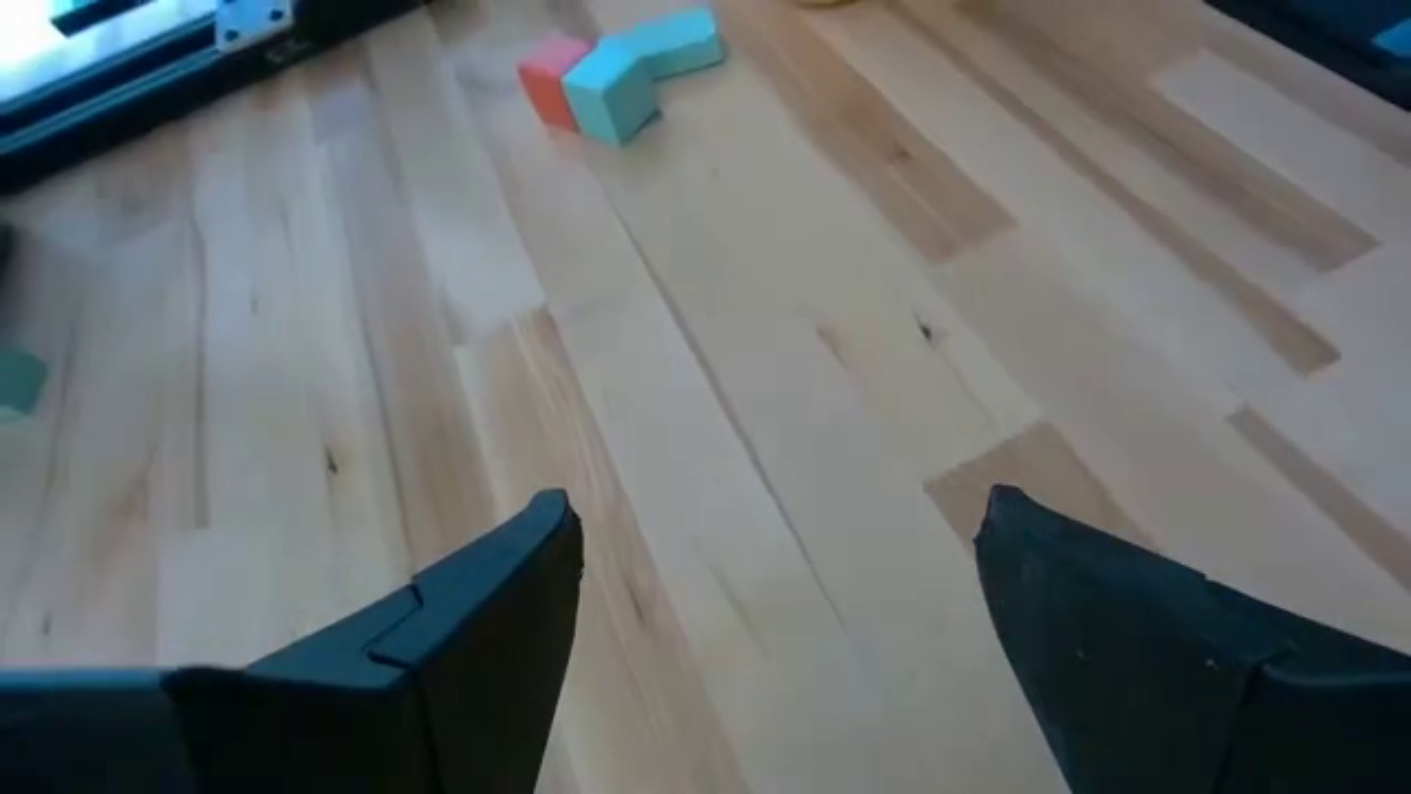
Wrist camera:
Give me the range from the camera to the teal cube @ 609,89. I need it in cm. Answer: The depth is 32.7 centimeters.
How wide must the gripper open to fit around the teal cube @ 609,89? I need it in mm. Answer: Close to 45 millimeters.
